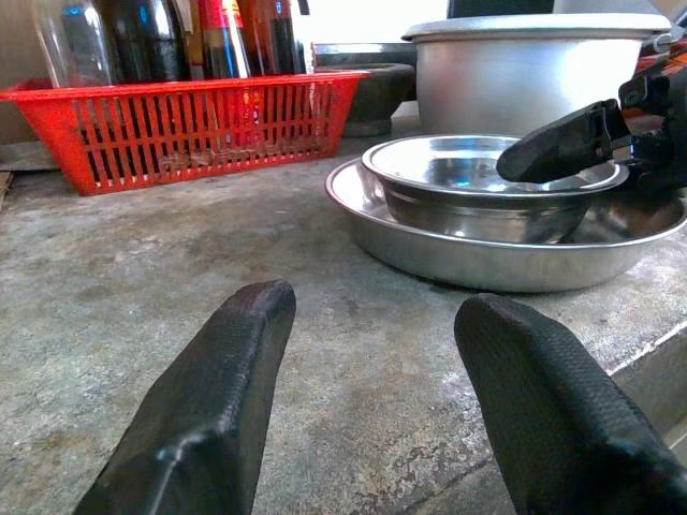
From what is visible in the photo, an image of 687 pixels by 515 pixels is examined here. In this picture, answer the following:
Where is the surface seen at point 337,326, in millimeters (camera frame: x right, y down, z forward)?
(-4, 30, 184)

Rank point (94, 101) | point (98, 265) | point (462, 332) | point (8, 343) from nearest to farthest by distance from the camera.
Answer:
point (462, 332)
point (8, 343)
point (98, 265)
point (94, 101)

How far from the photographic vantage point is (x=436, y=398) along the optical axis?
0.145 meters

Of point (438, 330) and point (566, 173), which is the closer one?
point (438, 330)

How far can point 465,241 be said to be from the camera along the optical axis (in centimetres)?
17.6

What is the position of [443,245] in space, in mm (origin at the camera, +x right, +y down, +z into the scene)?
(41, -5, 184)

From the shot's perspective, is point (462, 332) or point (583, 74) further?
point (583, 74)

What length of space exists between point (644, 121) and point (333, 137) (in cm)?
29.6

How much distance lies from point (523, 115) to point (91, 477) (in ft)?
1.316

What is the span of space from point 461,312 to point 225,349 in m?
0.065

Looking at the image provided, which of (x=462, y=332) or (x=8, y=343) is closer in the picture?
(x=462, y=332)

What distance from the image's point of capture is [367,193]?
0.917ft

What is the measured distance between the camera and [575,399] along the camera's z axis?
0.203ft

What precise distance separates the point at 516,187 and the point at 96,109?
1.033 feet

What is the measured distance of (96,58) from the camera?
350 mm

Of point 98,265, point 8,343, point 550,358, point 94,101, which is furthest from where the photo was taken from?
point 94,101

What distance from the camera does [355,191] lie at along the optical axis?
274 mm

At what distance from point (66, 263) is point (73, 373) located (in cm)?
11.2

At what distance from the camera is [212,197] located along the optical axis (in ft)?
1.156

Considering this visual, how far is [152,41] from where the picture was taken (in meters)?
0.380

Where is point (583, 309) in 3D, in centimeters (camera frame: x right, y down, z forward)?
(10.5, 2.4, 19.2)

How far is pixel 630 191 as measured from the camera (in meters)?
0.231

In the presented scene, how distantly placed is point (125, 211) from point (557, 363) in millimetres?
331
